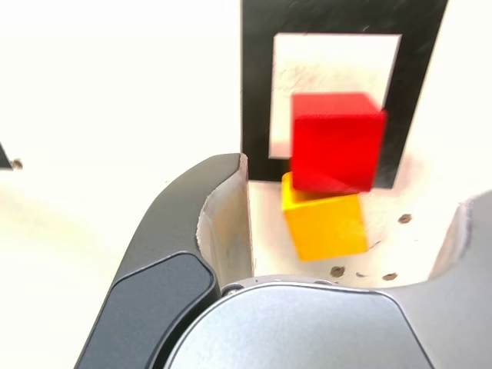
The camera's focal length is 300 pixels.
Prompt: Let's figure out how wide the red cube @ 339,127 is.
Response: ~1.6 inches.

